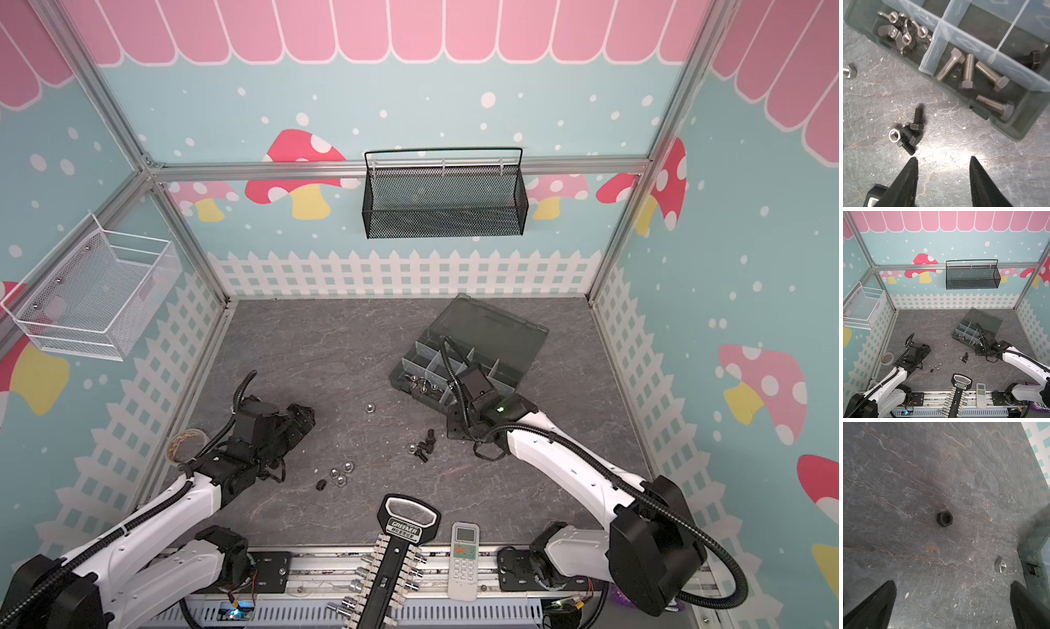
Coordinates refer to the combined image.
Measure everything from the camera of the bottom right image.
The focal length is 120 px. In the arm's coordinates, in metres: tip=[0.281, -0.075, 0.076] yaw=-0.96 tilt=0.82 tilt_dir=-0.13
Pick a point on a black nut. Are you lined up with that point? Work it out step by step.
Black nut: at (945, 519)
Where the gripper would land if it went straight down: (919, 569)
Gap right in the picture: about 0.035 m
Gap up in the picture: about 0.064 m
Picture right, in the arm's axes = (cos(yaw), sin(yaw)) = (cos(-0.96), sin(-0.96)) = (0.574, -0.819)
Picture up, in the arm's axes = (-sin(yaw), cos(yaw)) = (0.819, 0.574)
Move = gap right * picture right + gap up * picture up = 0.035 * (0.574, -0.819) + 0.064 * (0.819, 0.574) = (0.073, 0.008) m
Goal = tip + move = (0.281, -0.075) + (0.073, 0.008) = (0.354, -0.067) m
Distance to move = sqrt(0.073^2 + 0.008^2) = 0.073 m
Lined up (within 0.02 m)? 0.073 >= 0.02, so no
